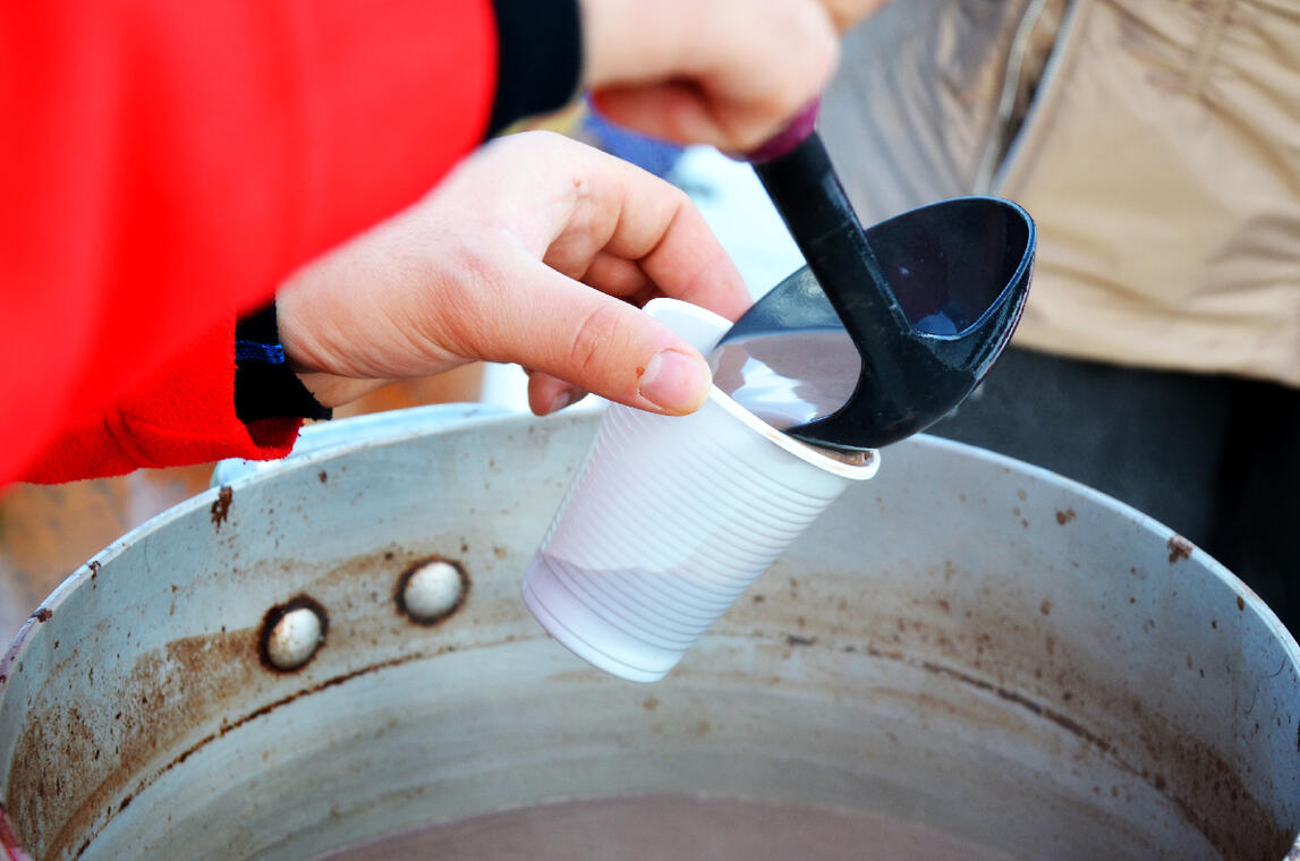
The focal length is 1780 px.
Query: Report the depth value at the black ladle. In centimeters, please. Tell me briefly.
Result: I'd say 49.7 centimeters.
Query: Q: distance between the spot at pixel <1002, 655> and the black ladle at pixel <891, 292>, in centimeters? Tell me briefly.
Result: That's roughly 22.2 centimeters.
Query: What's the distance from my viewpoint to the white plastic cup at pixel <673, 522>, in centimeters? Tell me briefly.
Result: Estimated at 54.3 centimeters.
Query: distance camera the spot at pixel <1002, 655>
In centimeters, please. Tell me briefly.
Result: The camera is 67.0 centimeters from the spot at pixel <1002, 655>.
Query: Checking: how far is the spot at pixel <366, 593> from my camera right now, in centimeters? Tell me briefly.
Result: It's 65.4 centimeters away.
Query: what is distance of the spot at pixel <491, 706> to the camera
In centimeters, please. Tell me briefly.
Result: About 69.8 centimeters.
Query: Tell me the distance from the viewpoint to the spot at pixel <865, 545>. In centimeters, please. Tell me briefly.
Result: The camera is 68.3 centimeters from the spot at pixel <865, 545>.
